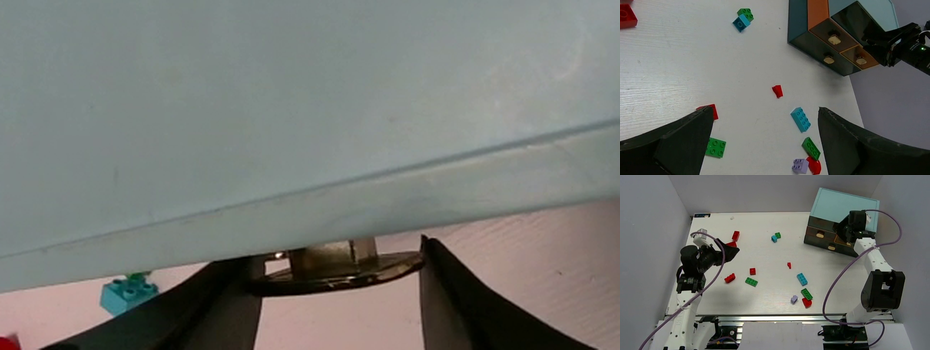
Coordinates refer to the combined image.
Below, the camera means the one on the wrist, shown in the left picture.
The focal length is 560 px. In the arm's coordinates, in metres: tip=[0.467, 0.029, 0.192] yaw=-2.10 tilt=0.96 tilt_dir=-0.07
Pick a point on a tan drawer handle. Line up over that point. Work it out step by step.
Tan drawer handle: pixel (337, 263)
Where the gripper would land: (341, 251)
Offset right in the image ≈ 0.015 m
Offset up in the image ≈ 0.003 m
Image right, in the arm's axes = (cos(yaw), sin(yaw)) = (cos(-2.10), sin(-2.10)) = (-0.505, -0.863)
Image up, in the arm's axes = (-sin(yaw), cos(yaw)) = (0.863, -0.505)
Move = offset right × image right + offset up × image up = 0.015 × (-0.505, -0.863) + 0.003 × (0.863, -0.505) = (-0.005, -0.014) m
Goal = tip + move = (0.467, 0.029) + (-0.005, -0.014) = (0.462, 0.015) m
Length of the move = √((-0.005)² + (-0.014)²) = 0.015 m
Lined up to begin with (within 0.02 m)? 0.015 < 0.02, so yes
